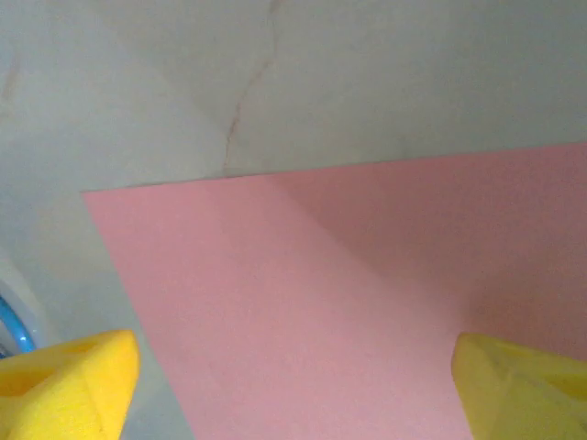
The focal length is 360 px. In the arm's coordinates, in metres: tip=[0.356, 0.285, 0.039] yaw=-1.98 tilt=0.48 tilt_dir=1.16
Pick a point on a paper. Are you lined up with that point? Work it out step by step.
Paper: at (304, 300)
Going straight down, the gripper lands at: (333, 295)
Offset right in the picture ~ -0.011 m
Offset up in the picture ~ -0.006 m
Picture right, in the arm's axes = (cos(yaw), sin(yaw)) = (cos(-1.98), sin(-1.98)) = (-0.398, -0.917)
Picture up, in the arm's axes = (-sin(yaw), cos(yaw)) = (0.917, -0.398)
Move = offset right * picture right + offset up * picture up = -0.011 * (-0.398, -0.917) + (-0.006) * (0.917, -0.398) = (-0.001, 0.012) m
Target = tip + move = (0.356, 0.285) + (-0.001, 0.012) = (0.355, 0.297) m
Length of the move = sqrt((-0.001)**2 + 0.012**2) = 0.012 m
Lined up (within 0.02 m)? 0.012 < 0.02, so yes
